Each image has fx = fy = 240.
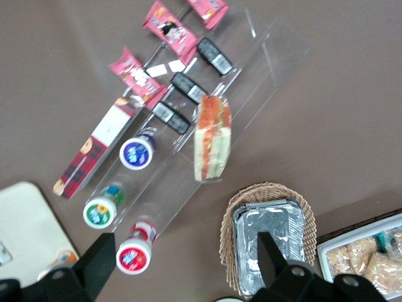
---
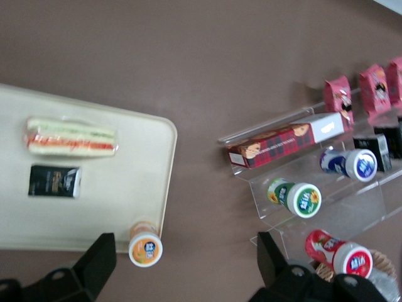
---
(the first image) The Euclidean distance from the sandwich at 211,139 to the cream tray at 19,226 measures 0.59 m.
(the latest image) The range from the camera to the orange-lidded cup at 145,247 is 0.40 m.
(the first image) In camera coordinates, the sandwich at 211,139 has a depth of 0.34 m.
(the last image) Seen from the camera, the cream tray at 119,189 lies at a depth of 0.46 m.
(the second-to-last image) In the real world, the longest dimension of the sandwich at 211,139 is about 0.14 m.
